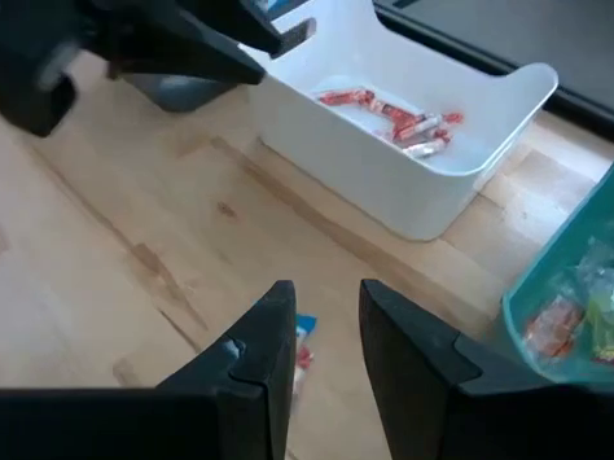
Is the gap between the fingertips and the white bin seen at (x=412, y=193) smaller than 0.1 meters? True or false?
False
